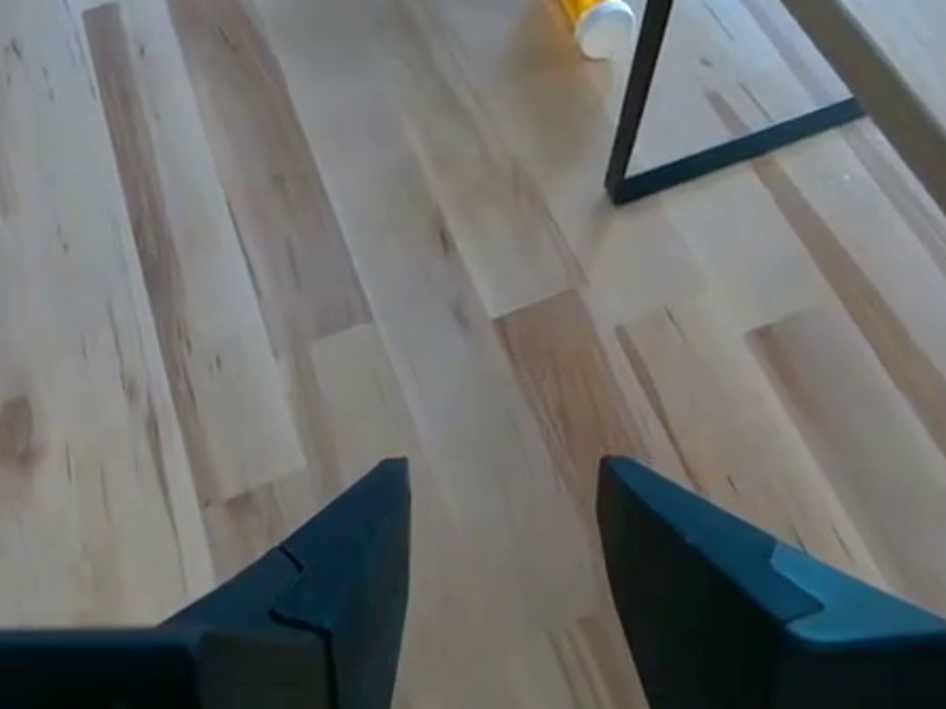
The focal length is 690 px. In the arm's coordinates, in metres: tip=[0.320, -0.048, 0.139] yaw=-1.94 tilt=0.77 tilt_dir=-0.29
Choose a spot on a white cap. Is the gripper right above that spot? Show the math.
White cap: pixel (608, 20)
Where the gripper would land: (513, 583)
Error right in the image ~ 0.053 m
Error up in the image ~ 0.250 m
Image right, in the arm's axes = (cos(yaw), sin(yaw)) = (cos(-1.94), sin(-1.94)) = (-0.361, -0.933)
Image up, in the arm's axes = (-sin(yaw), cos(yaw)) = (0.933, -0.361)
Move = error right * image right + error up * image up = 0.053 * (-0.361, -0.933) + 0.250 * (0.933, -0.361) = (0.214, -0.140) m
New position = tip + move = (0.320, -0.048) + (0.214, -0.140) = (0.534, -0.188) m
Length of the move = sqrt(0.214**2 + (-0.140)**2) = 0.256 m
Lined up (within 0.02 m)? 0.256 >= 0.02, so no
